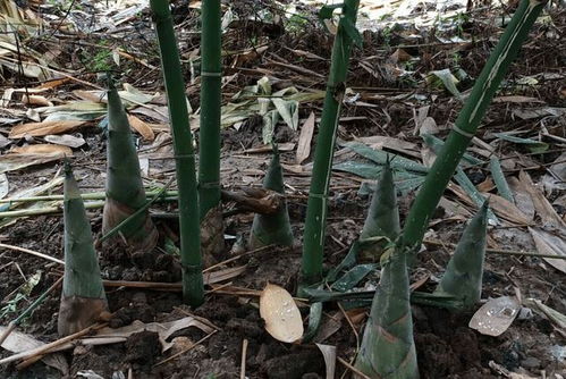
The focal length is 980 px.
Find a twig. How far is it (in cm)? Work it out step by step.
Pixel: (186, 350)
Edges: (154, 367), (217, 330)
Size in the image = √((217 - 154)² + (367 - 330)²) = 73 px
True size ≈ 12.1 cm
Distance = focal length × true size / size in the image = 980 × 12.1 / 73 = 162.4 cm
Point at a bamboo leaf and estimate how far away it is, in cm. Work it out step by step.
Pixel: (500, 179)
Edges: (491, 157), (512, 202)
Size in the image = √((512 - 491)² + (202 - 157)²) = 50 px
True size ≈ 11.6 cm
Distance = focal length × true size / size in the image = 980 × 11.6 / 50 = 227.4 cm
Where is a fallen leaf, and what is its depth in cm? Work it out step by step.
Pixel: (151, 327)
Edges: (83, 339), (209, 325)
Size in the image = √((209 - 83)² + (339 - 325)²) = 127 px
True size ≈ 21.7 cm
Distance = focal length × true size / size in the image = 980 × 21.7 / 127 = 167.4 cm
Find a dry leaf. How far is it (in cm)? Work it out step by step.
Pixel: (43, 128)
Edges: (8, 135), (85, 121)
Size in the image = √((85 - 8)² + (135 - 121)²) = 78 px
True size ≈ 21.5 cm
Distance = focal length × true size / size in the image = 980 × 21.5 / 78 = 270.1 cm
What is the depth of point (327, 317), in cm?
170.5
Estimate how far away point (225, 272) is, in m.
1.841
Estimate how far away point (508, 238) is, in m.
2.049
